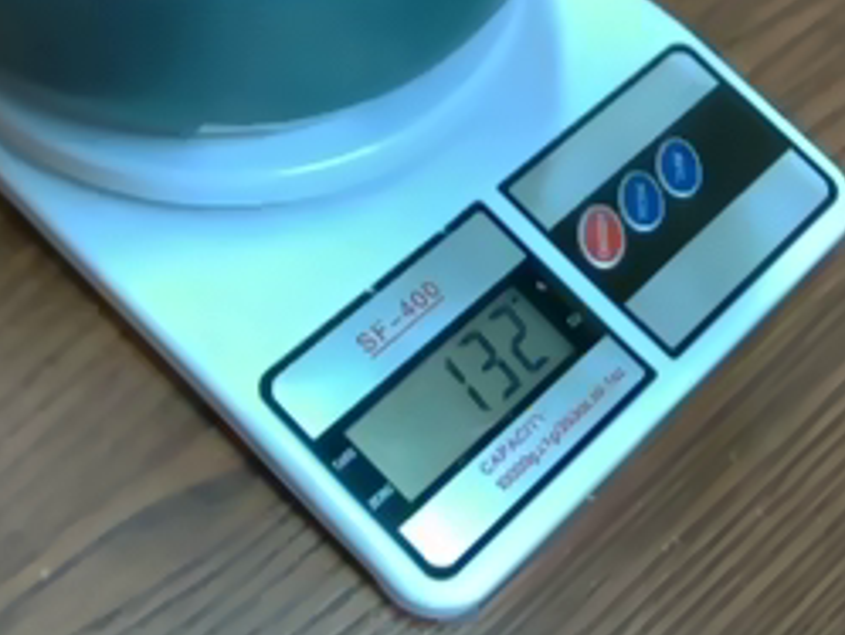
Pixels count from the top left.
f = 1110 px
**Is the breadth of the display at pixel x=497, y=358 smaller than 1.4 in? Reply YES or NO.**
YES

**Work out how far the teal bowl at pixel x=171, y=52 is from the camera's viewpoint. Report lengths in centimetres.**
Roughly 18.3 cm from the viewpoint.

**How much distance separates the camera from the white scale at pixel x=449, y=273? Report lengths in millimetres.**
240 mm from the camera.

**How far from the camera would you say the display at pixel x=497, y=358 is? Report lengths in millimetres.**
Its depth is about 235 mm.

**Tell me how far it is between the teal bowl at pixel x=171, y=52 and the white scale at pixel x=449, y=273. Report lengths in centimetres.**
Best guess: 8.0 cm.

